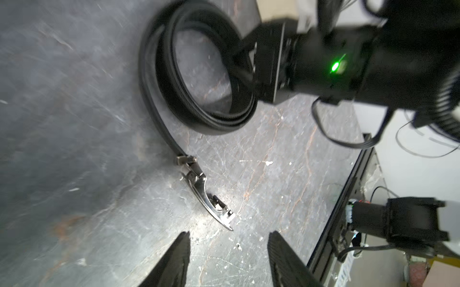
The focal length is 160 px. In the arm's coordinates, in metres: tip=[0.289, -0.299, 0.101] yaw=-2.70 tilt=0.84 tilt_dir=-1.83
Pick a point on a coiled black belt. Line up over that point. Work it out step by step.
Coiled black belt: pixel (190, 15)
Where the gripper would land: (177, 206)
Gap right in the image ≈ -0.004 m
Gap up in the image ≈ 0.186 m
Image right, in the arm's axes = (cos(yaw), sin(yaw)) = (cos(-2.70), sin(-2.70)) = (-0.904, -0.427)
Image up, in the arm's axes = (-sin(yaw), cos(yaw)) = (0.427, -0.904)
Move = gap right × image right + gap up × image up = -0.004 × (-0.904, -0.427) + 0.186 × (0.427, -0.904) = (0.083, -0.166) m
New position = tip + move = (0.289, -0.299) + (0.083, -0.166) = (0.372, -0.465) m
Length of the move = √(0.083² + (-0.166)²) = 0.186 m
Lined up to begin with (within 0.02 m)? 0.186 ≥ 0.02, so no
